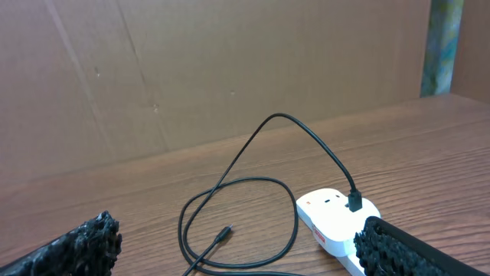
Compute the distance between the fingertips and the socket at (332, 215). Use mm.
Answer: 206 mm
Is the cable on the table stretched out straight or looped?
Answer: It's looped, curving around on the table with one part arching up into the air.
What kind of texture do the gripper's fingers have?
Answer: They look dark and rough, with a bumpy, speckled surface.
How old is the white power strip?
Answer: The photo doesn't show how old it is, so I can't tell.
